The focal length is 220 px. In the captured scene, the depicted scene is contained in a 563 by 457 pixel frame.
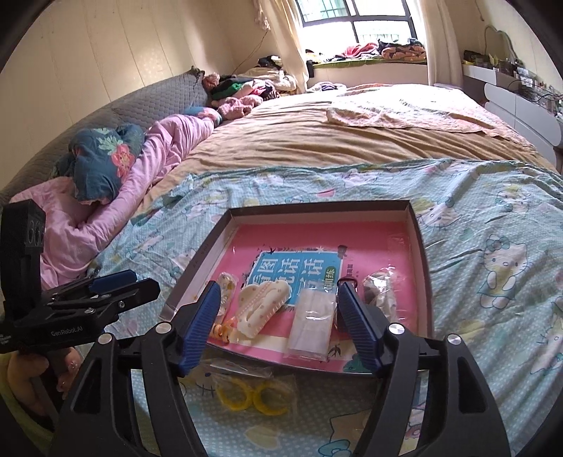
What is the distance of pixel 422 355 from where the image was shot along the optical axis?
2.40 inches

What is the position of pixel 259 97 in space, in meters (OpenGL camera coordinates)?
(-0.163, 1.091, -1.517)

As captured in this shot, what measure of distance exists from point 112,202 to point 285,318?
0.68 m

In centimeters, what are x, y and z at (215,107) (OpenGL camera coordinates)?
(-64.3, 124.4, -183.3)

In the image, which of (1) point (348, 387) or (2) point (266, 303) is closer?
(1) point (348, 387)

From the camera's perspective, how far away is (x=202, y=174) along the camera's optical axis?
2.214 ft

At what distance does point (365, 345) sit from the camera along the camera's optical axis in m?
0.07

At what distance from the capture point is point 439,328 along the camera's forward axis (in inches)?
6.41

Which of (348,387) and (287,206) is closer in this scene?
(348,387)

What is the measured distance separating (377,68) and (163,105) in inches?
92.46

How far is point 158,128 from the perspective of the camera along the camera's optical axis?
2.724 ft

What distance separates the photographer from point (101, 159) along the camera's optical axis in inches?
18.47

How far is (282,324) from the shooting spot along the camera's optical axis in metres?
0.23

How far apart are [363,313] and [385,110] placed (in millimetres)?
805

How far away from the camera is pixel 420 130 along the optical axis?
19.01 inches

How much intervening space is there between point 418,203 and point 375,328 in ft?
0.99

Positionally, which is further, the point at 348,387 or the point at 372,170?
the point at 372,170

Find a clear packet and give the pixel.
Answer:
(311, 323)
